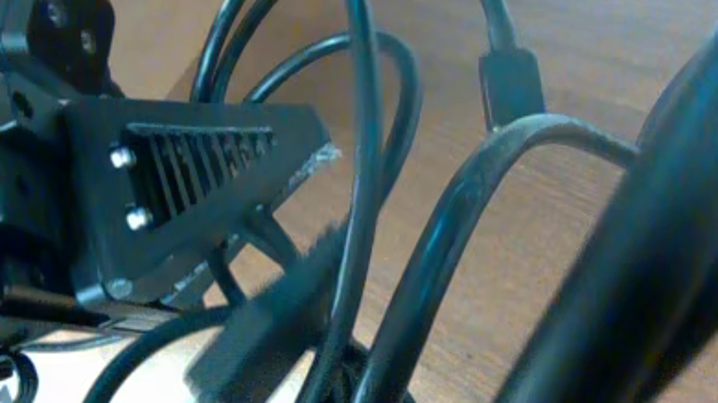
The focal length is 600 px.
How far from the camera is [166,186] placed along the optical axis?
190mm

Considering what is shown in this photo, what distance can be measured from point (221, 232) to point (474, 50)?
0.504 m

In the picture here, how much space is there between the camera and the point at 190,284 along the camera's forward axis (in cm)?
19.8

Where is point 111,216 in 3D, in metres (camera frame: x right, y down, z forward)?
(-0.074, 0.005, 0.178)

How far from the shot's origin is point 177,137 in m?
0.196

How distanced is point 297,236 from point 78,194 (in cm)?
46.5

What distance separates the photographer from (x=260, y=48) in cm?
87.2

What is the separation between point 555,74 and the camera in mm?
561

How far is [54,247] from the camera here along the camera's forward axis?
171 mm

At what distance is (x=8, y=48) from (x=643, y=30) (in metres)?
0.503

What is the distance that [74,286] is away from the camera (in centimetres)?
17.3

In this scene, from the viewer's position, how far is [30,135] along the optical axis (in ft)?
0.557

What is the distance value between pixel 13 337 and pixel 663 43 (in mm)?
524

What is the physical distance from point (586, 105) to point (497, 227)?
0.132 metres

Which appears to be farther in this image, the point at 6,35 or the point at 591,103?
the point at 591,103

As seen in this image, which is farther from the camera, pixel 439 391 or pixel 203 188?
pixel 439 391

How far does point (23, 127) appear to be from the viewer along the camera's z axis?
16.7 centimetres

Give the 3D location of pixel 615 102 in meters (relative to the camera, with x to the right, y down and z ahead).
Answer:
(0.218, -0.084, 0.513)

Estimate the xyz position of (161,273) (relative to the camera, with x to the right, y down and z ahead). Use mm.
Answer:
(-60, 22, 179)

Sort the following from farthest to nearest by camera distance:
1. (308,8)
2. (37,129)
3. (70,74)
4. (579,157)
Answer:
(308,8) > (579,157) > (70,74) > (37,129)

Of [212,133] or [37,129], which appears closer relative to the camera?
[37,129]

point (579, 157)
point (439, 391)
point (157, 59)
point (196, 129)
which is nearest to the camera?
point (196, 129)

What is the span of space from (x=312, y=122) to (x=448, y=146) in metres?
0.410
